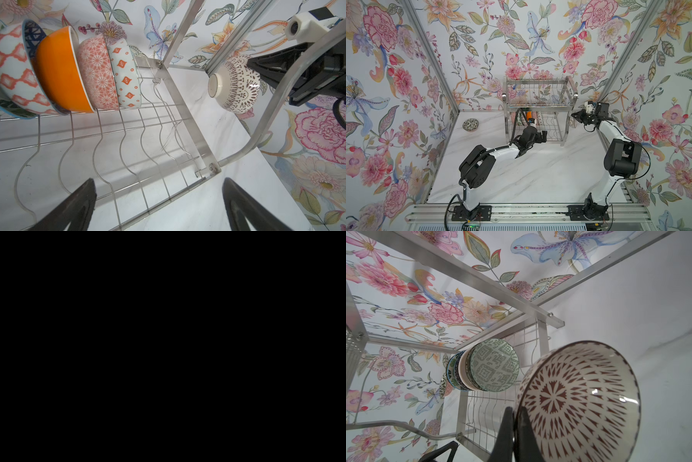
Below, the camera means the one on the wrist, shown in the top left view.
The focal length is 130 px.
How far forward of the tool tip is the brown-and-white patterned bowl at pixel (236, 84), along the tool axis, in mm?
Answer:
roughly 167 mm
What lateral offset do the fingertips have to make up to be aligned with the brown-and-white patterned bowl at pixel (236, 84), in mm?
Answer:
141 mm to the right
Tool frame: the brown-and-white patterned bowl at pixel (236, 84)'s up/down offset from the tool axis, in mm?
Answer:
25 mm up
